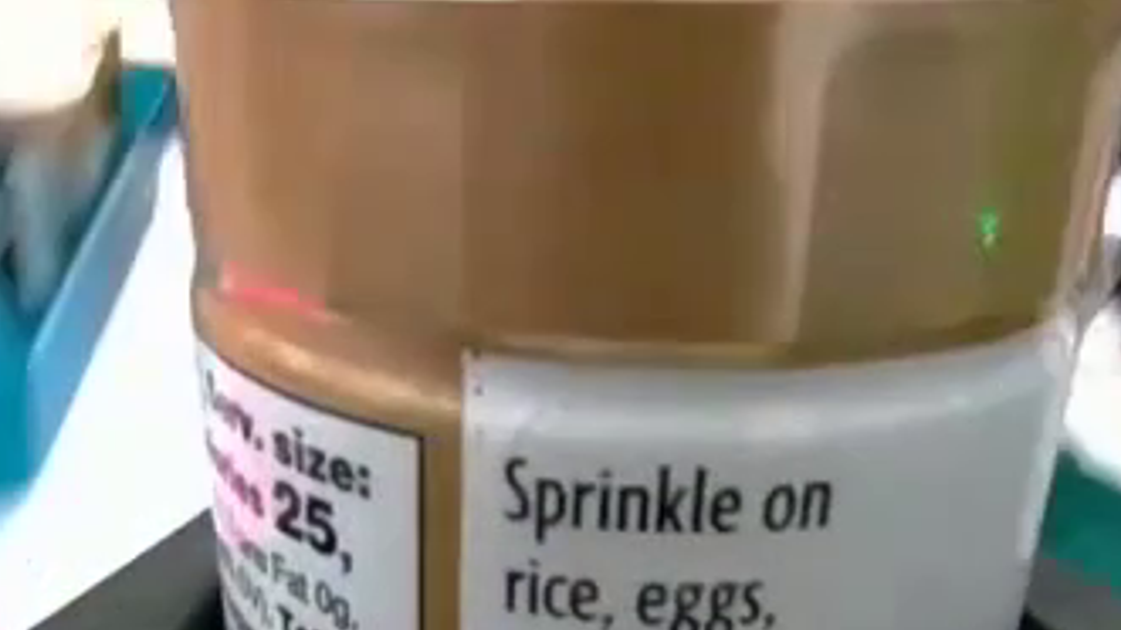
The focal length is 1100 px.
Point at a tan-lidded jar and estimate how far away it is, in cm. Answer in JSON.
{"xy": [658, 62], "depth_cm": 4.9}
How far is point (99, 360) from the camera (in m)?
0.489
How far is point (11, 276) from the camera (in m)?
0.471
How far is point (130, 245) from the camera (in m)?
0.528
